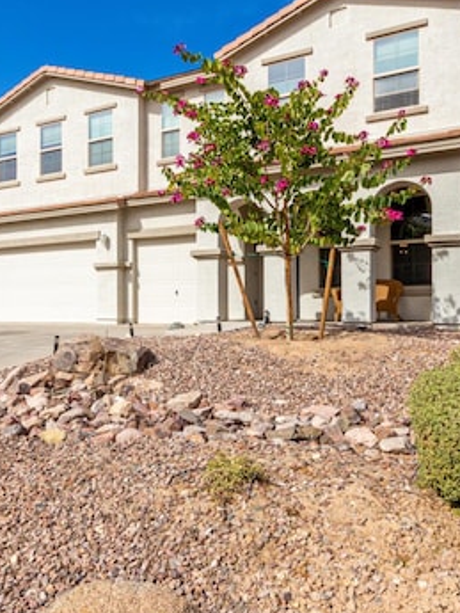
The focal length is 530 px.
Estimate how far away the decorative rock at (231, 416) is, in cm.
498.4
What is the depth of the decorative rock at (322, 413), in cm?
498.8
